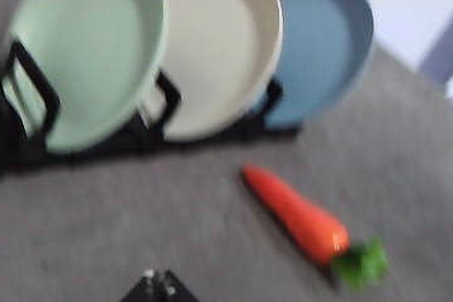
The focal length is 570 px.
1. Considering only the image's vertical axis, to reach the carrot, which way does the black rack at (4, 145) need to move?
down
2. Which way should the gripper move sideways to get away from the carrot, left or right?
left
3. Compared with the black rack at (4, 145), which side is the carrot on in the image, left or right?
right
